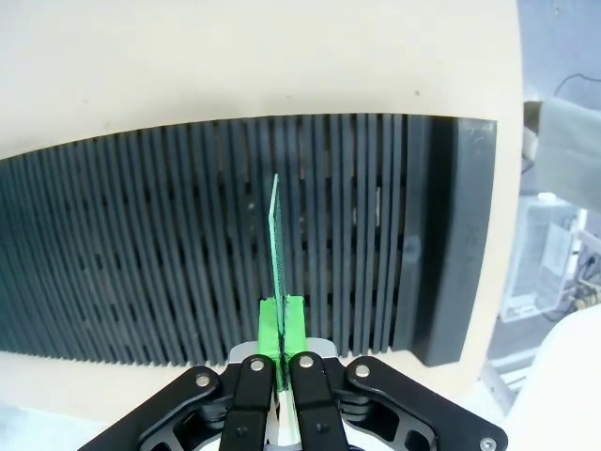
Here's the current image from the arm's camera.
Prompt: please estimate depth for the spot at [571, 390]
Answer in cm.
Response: about 36.3 centimetres

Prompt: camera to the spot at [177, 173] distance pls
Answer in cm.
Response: about 19.0 centimetres

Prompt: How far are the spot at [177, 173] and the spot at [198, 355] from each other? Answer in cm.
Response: about 13.7 centimetres

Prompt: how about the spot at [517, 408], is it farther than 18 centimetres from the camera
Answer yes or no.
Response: yes

